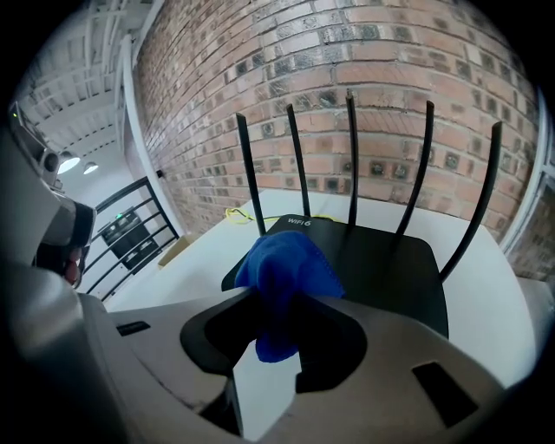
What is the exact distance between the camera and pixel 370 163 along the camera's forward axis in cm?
29.2

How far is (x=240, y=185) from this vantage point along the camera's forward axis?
1.968 feet

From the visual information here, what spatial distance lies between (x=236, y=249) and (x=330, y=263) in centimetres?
18.6

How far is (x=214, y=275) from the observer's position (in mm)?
210

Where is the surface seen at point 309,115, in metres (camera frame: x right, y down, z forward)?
(0.089, -0.298, 0.303)

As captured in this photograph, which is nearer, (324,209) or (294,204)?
(324,209)

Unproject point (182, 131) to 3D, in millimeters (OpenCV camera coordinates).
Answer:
(-580, -552, 598)

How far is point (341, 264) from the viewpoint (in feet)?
0.475

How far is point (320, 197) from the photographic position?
0.396 m

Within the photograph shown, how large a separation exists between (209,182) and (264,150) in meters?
0.465

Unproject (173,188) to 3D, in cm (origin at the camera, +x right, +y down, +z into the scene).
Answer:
(-110.9, -35.0, 114.8)

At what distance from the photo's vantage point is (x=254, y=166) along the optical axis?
0.500 m

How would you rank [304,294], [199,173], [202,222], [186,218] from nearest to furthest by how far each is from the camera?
[304,294]
[199,173]
[202,222]
[186,218]

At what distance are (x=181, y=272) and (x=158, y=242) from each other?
1.603 metres

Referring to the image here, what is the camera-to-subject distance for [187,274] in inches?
8.53

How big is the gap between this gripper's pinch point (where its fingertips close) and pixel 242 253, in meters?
0.153

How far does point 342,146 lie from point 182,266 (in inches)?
19.36

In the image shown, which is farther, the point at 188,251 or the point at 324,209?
the point at 324,209

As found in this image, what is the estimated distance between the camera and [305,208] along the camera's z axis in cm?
24.3

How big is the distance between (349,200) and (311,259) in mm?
316

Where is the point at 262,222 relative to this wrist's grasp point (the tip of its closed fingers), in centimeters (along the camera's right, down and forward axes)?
(-1.9, -5.2, 11.2)

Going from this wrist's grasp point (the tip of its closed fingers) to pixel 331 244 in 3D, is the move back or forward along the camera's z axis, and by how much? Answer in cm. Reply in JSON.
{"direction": "forward", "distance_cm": 6.7}

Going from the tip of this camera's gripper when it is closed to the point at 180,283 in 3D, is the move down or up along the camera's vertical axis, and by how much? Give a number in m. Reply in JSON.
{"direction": "down", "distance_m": 0.064}

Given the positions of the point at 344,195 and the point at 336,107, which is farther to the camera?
the point at 344,195

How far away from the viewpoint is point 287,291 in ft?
0.287

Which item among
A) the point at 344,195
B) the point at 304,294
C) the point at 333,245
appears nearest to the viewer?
the point at 304,294

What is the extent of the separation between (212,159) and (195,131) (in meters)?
0.195
